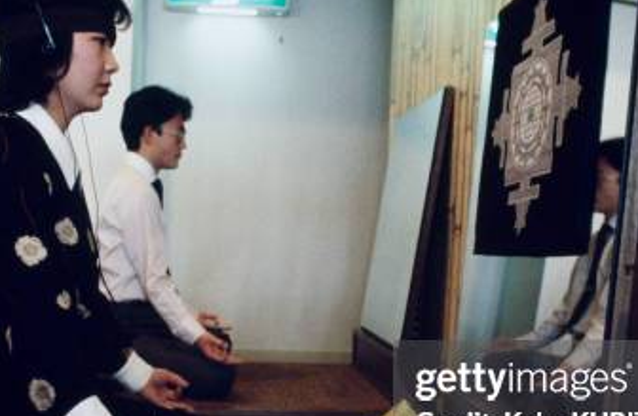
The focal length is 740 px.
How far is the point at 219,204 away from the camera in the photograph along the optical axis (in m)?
4.42

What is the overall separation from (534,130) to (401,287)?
1149 millimetres

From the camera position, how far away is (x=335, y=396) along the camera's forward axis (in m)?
2.63

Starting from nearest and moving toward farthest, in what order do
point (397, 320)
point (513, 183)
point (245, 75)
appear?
point (513, 183) → point (397, 320) → point (245, 75)

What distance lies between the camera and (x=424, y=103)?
9.37 feet

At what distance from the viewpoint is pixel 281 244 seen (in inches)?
175

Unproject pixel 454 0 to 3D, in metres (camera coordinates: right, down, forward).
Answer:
(0.48, -0.73, 2.71)

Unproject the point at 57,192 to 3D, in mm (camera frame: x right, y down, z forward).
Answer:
(-447, -25, 1247)

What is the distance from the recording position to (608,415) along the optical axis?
122 centimetres

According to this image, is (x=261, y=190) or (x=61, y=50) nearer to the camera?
(x=61, y=50)

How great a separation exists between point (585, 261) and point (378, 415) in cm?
102

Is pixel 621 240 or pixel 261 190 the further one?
pixel 261 190

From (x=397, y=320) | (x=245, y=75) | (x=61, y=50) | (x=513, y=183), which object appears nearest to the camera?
(x=61, y=50)

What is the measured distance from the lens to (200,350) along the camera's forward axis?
7.90 feet

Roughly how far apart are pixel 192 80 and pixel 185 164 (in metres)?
0.49

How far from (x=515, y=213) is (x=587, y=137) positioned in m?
0.37

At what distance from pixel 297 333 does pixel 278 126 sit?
49.3 inches

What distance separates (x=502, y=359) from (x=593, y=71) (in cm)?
74

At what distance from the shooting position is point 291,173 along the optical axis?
14.7 feet

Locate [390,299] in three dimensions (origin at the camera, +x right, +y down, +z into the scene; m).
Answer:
(0.28, 0.36, 2.91)

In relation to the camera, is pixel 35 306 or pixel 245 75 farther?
pixel 245 75

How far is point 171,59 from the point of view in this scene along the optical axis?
4380 mm

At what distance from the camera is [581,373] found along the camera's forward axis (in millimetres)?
1401
